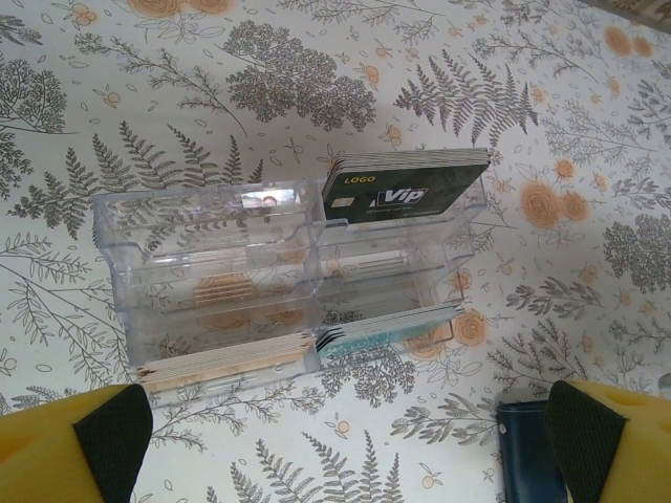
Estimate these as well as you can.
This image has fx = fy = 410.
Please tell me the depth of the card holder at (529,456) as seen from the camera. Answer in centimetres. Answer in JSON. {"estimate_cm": 29.6}
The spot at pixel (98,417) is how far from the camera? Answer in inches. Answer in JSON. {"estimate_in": 3.0}
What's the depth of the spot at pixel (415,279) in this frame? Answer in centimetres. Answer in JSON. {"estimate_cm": 31.7}
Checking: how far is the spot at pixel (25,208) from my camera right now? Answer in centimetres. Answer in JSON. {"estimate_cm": 24.7}
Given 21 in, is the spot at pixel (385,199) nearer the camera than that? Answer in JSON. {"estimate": true}
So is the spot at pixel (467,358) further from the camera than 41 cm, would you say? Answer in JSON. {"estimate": false}
